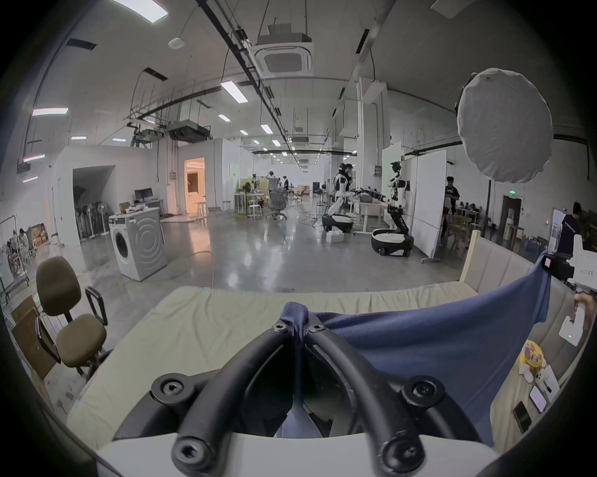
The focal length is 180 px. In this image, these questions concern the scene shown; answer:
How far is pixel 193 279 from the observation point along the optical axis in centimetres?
189.7

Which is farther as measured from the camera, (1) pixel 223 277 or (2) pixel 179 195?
(2) pixel 179 195

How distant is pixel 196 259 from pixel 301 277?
1671 millimetres

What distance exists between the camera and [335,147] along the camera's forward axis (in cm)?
654.3

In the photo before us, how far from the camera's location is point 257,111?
573.8 cm

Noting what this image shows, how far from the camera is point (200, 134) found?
5.380 m

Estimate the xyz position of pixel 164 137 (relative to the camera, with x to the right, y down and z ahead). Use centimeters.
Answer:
(-537.8, -408.2, 497.9)

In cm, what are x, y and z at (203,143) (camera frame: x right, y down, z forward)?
(-382.9, -387.9, 578.4)

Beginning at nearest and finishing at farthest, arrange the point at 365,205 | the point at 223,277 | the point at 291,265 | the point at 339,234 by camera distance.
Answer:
the point at 223,277 → the point at 291,265 → the point at 339,234 → the point at 365,205

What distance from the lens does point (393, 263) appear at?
7.919ft

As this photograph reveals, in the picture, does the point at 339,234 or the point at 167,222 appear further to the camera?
the point at 167,222

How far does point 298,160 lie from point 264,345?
7393 millimetres

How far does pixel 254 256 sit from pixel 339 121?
6552mm

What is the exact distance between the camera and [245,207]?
5798mm

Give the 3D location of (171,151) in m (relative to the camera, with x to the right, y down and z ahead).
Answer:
(-5.184, -3.580, 5.399)

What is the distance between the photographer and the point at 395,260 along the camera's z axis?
2.531 metres

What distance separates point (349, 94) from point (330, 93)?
2.357ft

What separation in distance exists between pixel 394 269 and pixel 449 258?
1.471 m

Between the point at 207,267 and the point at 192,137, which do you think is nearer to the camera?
the point at 207,267

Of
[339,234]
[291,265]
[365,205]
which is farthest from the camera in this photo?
[365,205]

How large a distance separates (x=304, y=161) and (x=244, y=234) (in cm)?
452.3

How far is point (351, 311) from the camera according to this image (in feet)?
2.594

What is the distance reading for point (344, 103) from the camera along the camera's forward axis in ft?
17.366
